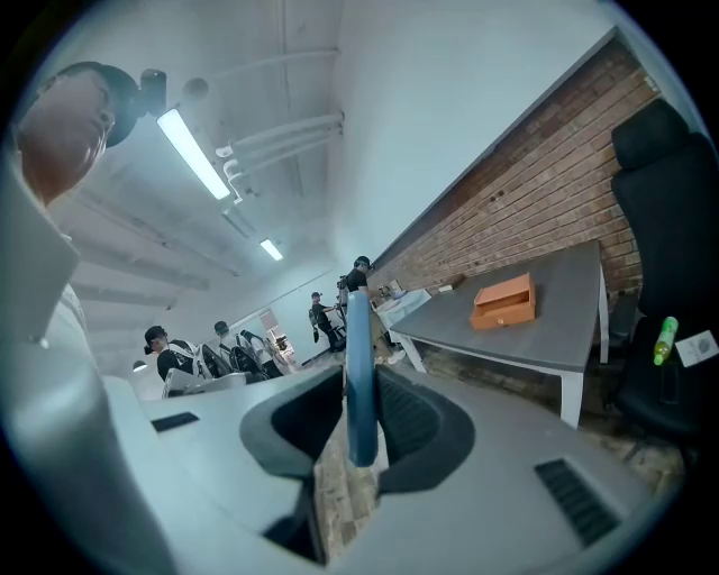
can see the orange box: yes
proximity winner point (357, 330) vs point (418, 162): point (357, 330)
